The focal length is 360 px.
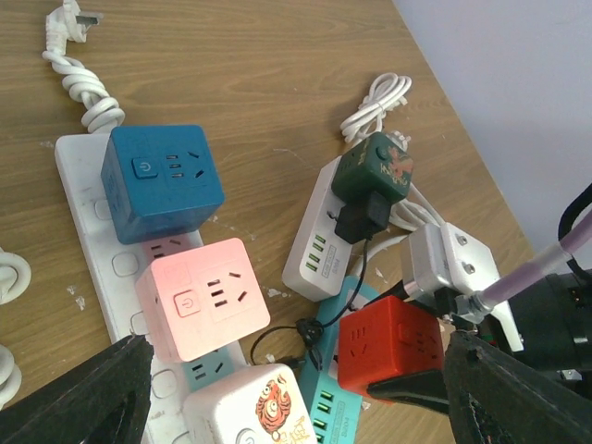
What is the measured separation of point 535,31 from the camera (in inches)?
23.31

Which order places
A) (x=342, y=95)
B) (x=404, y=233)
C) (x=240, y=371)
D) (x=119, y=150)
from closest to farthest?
(x=119, y=150)
(x=240, y=371)
(x=404, y=233)
(x=342, y=95)

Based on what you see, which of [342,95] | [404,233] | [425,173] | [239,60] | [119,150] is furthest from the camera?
[425,173]

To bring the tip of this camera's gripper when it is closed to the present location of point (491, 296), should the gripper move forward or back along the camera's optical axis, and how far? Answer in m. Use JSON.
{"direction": "forward", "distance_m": 0.079}

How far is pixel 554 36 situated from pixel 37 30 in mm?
703

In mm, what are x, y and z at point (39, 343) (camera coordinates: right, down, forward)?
(-165, 76, 232)

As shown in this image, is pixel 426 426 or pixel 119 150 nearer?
pixel 119 150

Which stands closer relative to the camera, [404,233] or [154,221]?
[154,221]

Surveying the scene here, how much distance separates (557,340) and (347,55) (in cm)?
46.4

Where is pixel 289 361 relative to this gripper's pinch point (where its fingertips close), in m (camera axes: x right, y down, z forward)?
(-0.005, 0.085, 0.223)

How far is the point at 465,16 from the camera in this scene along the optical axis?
2.154 ft

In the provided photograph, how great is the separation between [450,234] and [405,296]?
0.089 m

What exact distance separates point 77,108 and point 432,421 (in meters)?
0.456

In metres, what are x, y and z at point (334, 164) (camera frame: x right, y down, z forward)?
(0.043, -0.067, 0.395)

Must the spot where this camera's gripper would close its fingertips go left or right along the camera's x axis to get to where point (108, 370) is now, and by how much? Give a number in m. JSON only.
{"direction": "left", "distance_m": 0.039}

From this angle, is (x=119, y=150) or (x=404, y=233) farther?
(x=404, y=233)

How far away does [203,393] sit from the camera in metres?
0.218

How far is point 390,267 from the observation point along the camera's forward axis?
0.432m

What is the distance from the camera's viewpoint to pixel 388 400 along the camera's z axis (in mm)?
267

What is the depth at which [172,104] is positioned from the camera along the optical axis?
0.347m

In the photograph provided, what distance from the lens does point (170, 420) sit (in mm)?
230

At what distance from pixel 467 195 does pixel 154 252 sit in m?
0.507

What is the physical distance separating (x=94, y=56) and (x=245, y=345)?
287mm

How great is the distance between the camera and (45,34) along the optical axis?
0.303 meters

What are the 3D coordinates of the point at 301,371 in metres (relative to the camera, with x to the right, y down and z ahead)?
(0.006, 0.128, 0.320)

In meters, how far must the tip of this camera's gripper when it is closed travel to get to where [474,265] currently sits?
0.143

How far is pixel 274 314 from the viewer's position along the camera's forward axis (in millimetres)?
329
